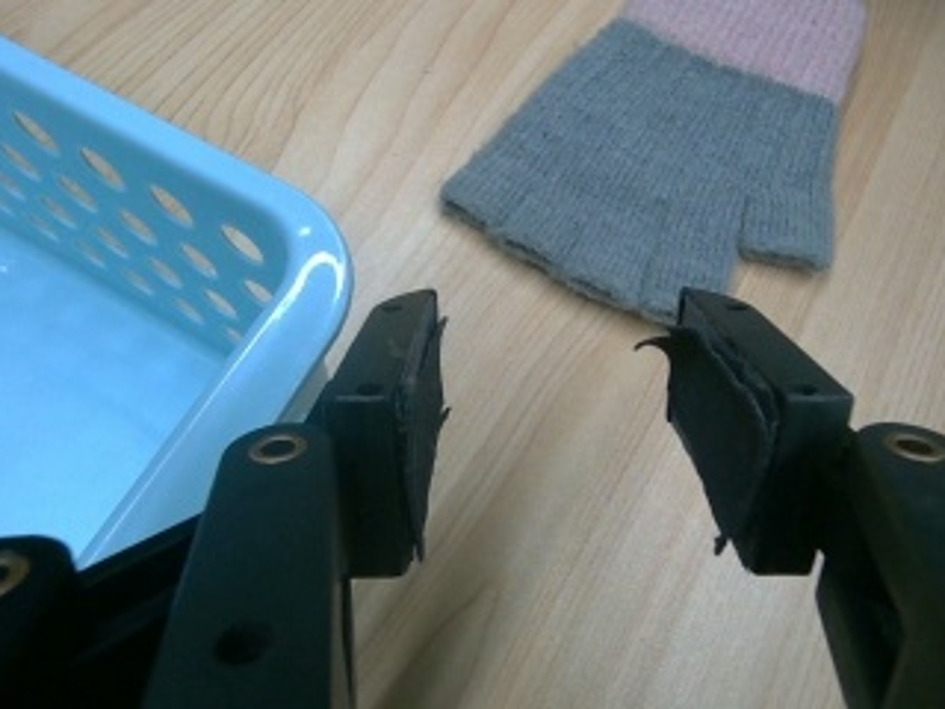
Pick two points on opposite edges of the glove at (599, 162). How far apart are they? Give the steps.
Actual size ~ 12.6 cm
Edge pixels: (468, 162), (834, 162)
Size in the image = 834 - 468 = 366 px
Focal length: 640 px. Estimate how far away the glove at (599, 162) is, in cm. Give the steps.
Distance = focal length * actual size / size in the image = 640 * 12.6 / 366 = 22.0 cm
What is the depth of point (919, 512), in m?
0.062
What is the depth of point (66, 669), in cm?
5.7
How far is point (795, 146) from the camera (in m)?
0.222
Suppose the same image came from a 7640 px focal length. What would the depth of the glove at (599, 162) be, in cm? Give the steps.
Distance = focal length * actual size / size in the image = 7640 * 12.6 / 366 = 263.0 cm
